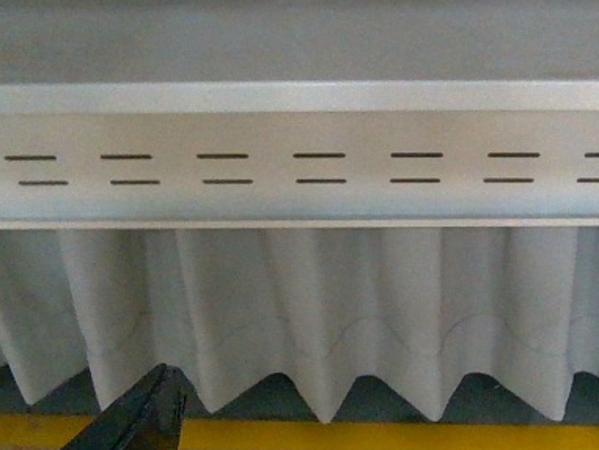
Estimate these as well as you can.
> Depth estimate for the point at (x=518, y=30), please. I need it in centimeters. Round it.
about 45 centimeters
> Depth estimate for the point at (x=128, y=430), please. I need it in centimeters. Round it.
about 8 centimeters
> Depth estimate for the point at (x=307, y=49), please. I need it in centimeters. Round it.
about 45 centimeters
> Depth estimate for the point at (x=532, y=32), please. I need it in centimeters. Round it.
about 45 centimeters
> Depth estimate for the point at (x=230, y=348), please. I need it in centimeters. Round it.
about 76 centimeters
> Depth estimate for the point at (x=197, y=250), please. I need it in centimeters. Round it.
about 73 centimeters
